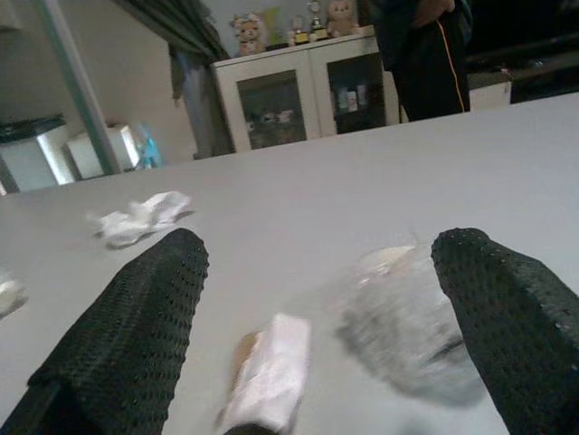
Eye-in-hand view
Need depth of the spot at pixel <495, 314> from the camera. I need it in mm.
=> The camera is 75 mm from the spot at pixel <495, 314>.
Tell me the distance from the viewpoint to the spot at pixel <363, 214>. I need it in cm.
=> 37.1 cm or so.
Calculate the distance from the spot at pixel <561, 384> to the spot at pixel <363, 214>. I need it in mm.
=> Best guess: 315 mm.
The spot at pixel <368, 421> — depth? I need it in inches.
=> It's 6.9 in away.
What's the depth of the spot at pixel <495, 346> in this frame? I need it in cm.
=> I'd estimate 7.5 cm.
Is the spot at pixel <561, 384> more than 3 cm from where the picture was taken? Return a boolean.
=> true
